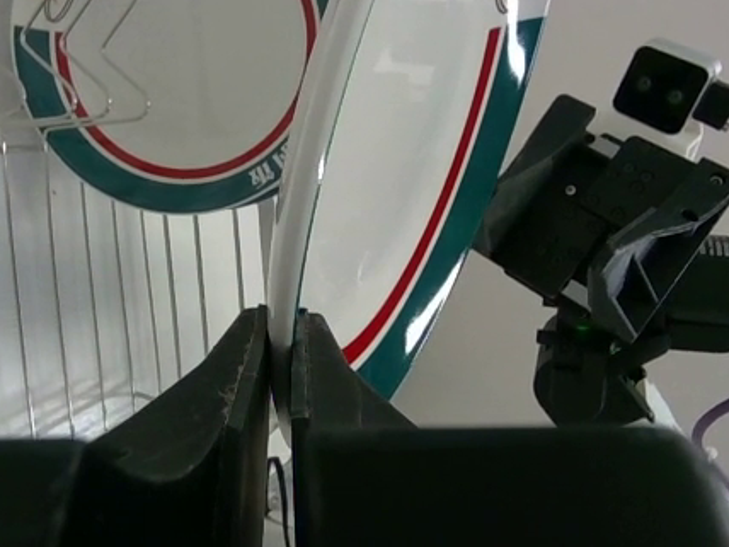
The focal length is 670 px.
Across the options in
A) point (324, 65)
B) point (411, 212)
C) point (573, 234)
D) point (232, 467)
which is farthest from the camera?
point (573, 234)

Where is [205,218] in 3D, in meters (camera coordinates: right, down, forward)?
(-0.142, -0.049, 0.584)

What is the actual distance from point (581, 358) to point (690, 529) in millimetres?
445

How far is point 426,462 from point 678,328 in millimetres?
440

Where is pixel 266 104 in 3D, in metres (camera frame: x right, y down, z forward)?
(-0.057, -0.097, 0.378)

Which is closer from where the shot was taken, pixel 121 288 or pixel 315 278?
pixel 315 278

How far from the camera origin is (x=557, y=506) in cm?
3.3

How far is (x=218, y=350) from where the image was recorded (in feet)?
0.369

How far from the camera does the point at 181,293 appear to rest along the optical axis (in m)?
0.551

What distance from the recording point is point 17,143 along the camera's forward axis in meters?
0.384

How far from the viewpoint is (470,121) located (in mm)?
256

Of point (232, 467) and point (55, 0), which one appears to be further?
point (55, 0)

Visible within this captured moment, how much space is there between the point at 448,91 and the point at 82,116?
9.61 inches

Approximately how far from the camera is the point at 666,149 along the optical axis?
1.170 ft

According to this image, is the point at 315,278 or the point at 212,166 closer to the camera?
the point at 315,278

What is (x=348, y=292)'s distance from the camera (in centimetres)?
21.1

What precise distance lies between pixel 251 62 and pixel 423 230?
187mm

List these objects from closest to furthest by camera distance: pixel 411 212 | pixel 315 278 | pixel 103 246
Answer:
pixel 315 278 < pixel 411 212 < pixel 103 246

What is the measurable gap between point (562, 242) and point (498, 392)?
2.285 feet

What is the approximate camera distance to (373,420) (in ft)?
0.277

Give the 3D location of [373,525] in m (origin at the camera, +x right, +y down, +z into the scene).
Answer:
(0.000, 0.012, 0.032)

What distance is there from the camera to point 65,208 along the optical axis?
1.394 ft

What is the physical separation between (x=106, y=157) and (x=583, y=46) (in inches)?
30.61
